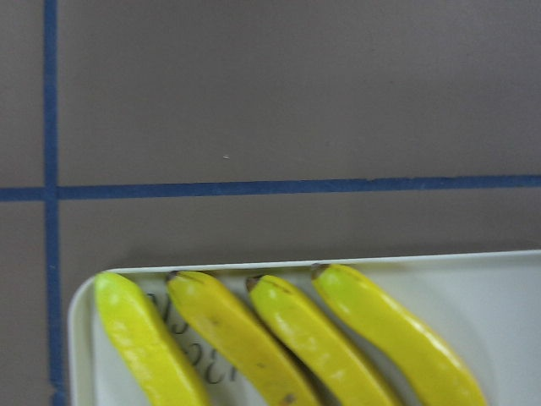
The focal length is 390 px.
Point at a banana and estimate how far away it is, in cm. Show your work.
Position in the image: (442, 381)
Endpoints: (383, 352), (418, 318)
Apparent span = √((418 - 383)² + (352 - 318)²) = 49 px
Actual span ≈ 3.2 cm
Distance from the camera = focal length × actual span / apparent span = 390 × 3.2 / 49 = 25.5 cm
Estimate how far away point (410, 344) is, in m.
0.26
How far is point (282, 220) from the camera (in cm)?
29.6
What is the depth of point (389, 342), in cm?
25.9
